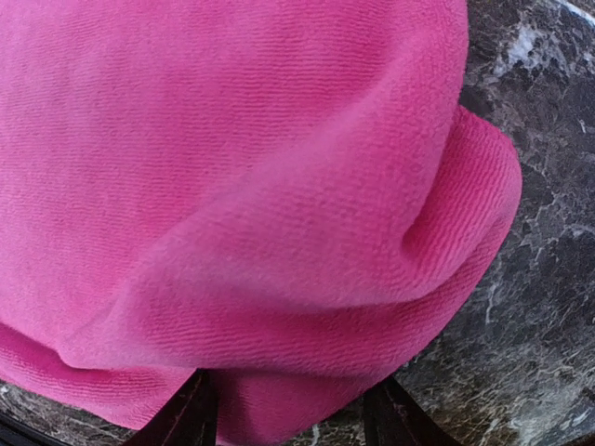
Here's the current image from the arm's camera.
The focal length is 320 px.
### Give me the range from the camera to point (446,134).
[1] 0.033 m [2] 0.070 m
2

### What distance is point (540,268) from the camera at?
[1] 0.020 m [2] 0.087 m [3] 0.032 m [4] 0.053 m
2

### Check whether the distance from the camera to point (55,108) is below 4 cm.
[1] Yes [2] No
2

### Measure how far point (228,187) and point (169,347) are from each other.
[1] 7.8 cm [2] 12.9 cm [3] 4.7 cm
3

